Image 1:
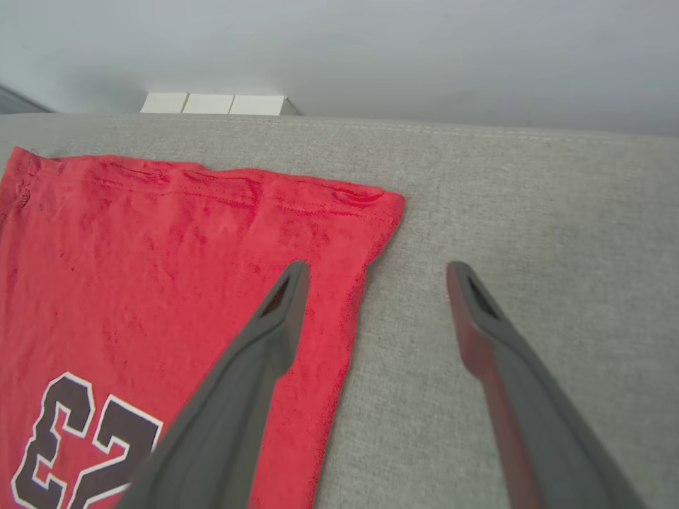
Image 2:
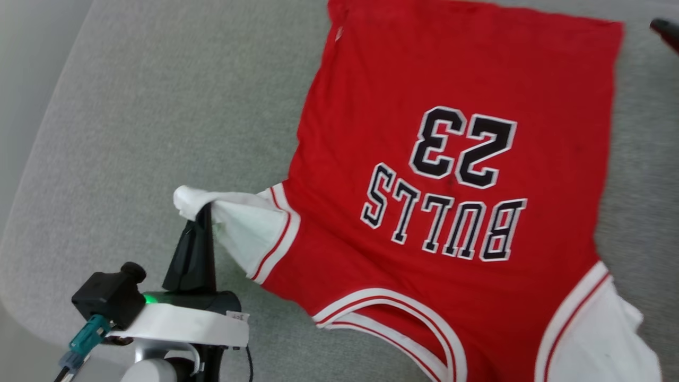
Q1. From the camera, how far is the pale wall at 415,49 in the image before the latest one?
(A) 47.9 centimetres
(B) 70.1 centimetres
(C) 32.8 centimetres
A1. C

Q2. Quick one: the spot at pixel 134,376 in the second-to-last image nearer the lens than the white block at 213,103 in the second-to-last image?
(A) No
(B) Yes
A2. B

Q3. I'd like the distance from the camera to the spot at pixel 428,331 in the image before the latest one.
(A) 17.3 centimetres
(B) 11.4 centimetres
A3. A

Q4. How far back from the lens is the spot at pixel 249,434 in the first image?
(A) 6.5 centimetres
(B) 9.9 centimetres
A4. A

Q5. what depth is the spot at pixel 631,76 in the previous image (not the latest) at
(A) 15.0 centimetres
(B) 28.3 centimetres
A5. B

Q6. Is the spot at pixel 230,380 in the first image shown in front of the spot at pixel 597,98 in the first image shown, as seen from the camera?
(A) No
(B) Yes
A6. B

